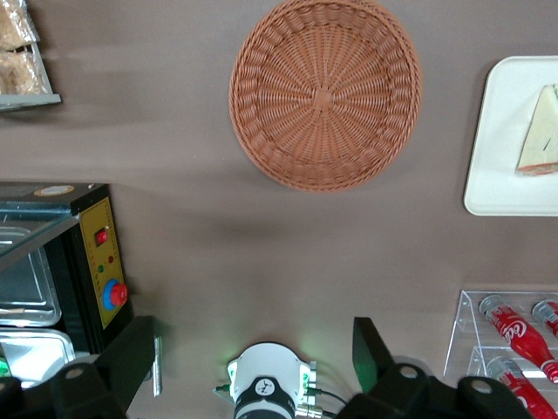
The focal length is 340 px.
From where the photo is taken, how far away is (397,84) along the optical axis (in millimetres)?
529

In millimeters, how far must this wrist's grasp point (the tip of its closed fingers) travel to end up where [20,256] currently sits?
415

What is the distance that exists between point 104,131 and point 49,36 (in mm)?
165

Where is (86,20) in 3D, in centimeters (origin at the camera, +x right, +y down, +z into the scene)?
(-31.5, -31.3, 54.5)

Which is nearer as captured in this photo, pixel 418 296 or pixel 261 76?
pixel 261 76

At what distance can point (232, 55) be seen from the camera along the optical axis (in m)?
0.55

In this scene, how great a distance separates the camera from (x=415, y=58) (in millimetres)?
487

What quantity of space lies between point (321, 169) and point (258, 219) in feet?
0.52

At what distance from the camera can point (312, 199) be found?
2.075 ft

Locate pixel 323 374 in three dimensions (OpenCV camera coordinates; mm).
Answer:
(99, 372, 780)

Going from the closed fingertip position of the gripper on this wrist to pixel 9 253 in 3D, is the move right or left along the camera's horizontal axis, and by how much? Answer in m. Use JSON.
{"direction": "left", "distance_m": 0.317}

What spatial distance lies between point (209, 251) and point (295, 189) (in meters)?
0.21

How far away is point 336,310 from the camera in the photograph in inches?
28.23

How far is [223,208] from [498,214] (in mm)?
511

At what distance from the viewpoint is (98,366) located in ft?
0.37

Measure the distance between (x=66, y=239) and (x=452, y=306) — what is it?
0.73m

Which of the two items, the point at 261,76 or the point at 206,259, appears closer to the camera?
the point at 261,76

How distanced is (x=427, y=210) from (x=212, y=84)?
0.45 m

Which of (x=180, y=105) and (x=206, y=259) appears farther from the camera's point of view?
(x=206, y=259)

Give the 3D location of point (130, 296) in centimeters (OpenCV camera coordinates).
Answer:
(-32.7, 17.8, 72.9)

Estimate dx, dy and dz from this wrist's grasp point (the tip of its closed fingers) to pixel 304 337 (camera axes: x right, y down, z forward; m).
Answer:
(0.064, 0.220, 0.582)

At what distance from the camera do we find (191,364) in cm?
78.9

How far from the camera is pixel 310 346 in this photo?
0.75m

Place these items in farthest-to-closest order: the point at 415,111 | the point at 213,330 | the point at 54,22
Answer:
the point at 213,330
the point at 54,22
the point at 415,111

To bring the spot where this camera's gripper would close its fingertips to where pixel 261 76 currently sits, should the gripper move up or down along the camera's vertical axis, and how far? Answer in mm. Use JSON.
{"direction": "up", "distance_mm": 276}

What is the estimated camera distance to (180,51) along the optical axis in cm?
55.3

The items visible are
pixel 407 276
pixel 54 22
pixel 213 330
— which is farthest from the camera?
pixel 213 330
